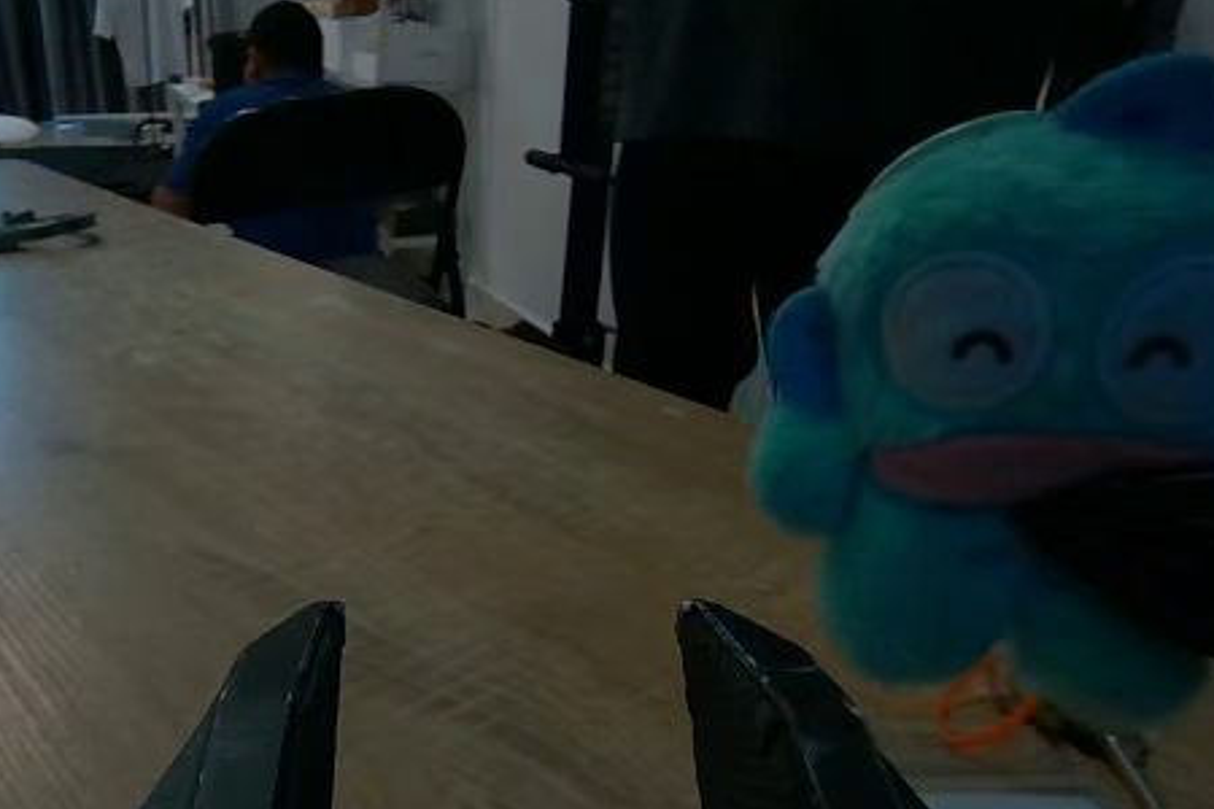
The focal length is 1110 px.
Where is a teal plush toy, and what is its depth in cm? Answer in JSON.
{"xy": [1053, 306], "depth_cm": 16.2}
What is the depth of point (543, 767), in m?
0.258
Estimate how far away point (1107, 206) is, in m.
0.159
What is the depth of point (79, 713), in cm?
27.2
